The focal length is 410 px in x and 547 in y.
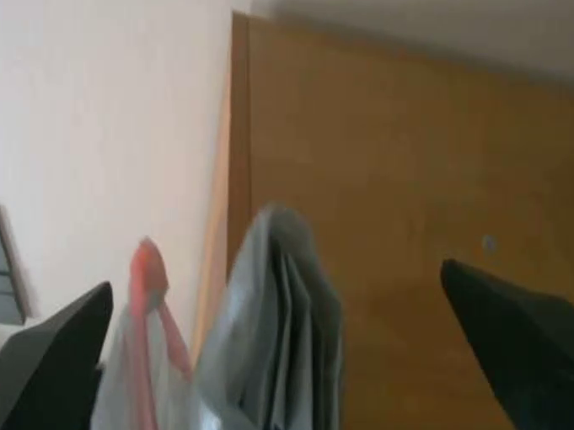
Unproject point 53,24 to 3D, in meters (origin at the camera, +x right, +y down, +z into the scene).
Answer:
(-0.199, -0.122, 0.337)

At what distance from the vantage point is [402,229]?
0.25m

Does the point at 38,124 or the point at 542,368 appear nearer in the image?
the point at 542,368

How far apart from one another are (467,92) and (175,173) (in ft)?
0.92

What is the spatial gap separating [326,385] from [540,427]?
1.79 inches

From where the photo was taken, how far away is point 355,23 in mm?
364

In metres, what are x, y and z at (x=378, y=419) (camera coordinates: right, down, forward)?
(0.038, 0.065, 0.175)

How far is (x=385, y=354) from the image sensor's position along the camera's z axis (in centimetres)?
19.4

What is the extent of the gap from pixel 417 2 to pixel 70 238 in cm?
41.5

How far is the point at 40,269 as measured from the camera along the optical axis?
19.62 inches

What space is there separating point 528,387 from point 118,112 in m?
0.38

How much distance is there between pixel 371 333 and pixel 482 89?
0.25m

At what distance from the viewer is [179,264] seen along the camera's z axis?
0.51 meters

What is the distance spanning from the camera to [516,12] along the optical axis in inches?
14.77

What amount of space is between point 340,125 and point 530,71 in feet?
0.76

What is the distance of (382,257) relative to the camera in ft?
0.75

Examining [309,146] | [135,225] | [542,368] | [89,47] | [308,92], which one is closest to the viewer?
[542,368]

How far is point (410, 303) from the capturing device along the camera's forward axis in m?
0.22

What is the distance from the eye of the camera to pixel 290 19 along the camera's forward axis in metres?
0.35

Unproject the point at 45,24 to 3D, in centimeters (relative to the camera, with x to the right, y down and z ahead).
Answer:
(-20.5, -12.2, 33.7)

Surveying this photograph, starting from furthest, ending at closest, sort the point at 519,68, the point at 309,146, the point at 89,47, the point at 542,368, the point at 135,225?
1. the point at 135,225
2. the point at 519,68
3. the point at 89,47
4. the point at 309,146
5. the point at 542,368

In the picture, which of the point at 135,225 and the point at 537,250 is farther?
the point at 135,225

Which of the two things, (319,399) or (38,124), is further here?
(38,124)
